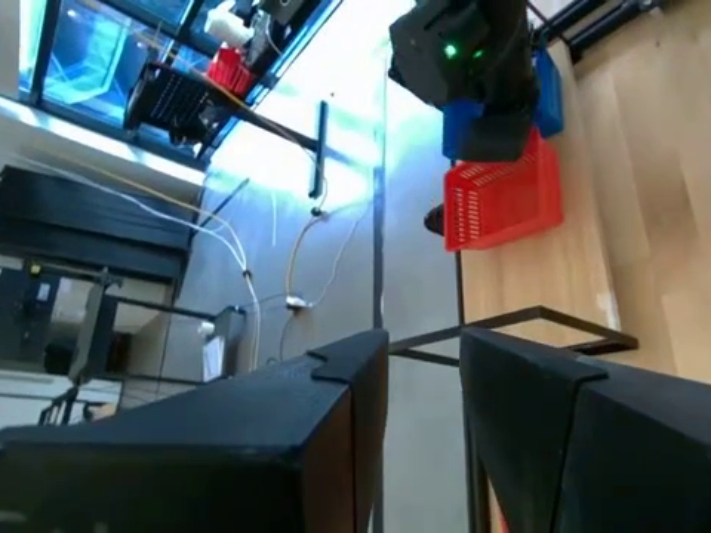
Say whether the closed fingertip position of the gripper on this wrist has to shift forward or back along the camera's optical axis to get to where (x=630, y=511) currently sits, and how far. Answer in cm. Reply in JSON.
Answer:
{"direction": "back", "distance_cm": 6.5}

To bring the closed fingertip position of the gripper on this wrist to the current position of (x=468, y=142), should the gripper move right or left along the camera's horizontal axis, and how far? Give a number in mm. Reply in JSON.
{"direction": "right", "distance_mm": 96}

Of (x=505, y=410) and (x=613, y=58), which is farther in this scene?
(x=613, y=58)

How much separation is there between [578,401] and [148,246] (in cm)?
410.4

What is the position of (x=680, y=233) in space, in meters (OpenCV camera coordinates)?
(0.348, -0.036, 0.490)

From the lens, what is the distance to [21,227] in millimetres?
3261

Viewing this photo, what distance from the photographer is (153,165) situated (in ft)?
11.824

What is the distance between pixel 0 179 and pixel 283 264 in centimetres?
191.9

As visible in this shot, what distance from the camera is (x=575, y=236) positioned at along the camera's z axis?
0.549 m

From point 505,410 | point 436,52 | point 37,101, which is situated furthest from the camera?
point 37,101

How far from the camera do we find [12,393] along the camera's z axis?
11.004 ft

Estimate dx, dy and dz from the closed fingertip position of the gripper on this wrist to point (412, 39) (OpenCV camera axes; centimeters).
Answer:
(3.1, -20.7, 28.2)

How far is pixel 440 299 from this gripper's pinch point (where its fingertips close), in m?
1.841

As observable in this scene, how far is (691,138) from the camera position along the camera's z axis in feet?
1.667

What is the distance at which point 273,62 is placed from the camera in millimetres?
2402

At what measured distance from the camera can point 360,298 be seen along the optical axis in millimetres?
2375

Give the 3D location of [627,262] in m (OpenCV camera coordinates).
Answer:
(0.312, -0.004, 0.530)

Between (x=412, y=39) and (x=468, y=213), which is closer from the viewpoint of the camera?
(x=412, y=39)

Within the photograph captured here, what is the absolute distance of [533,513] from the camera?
65 millimetres

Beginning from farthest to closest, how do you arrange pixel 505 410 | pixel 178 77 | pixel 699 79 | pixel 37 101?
pixel 37 101 → pixel 178 77 → pixel 699 79 → pixel 505 410

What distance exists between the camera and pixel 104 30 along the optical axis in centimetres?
292.8

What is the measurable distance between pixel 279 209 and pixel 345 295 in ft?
4.129

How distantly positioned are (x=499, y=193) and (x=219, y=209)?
4.039 metres

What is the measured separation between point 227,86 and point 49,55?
1.197 meters

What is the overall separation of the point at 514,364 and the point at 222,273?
13.288 ft

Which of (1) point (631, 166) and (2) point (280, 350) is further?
(2) point (280, 350)

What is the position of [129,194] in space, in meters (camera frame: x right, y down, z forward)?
(-1.732, -0.552, 3.752)
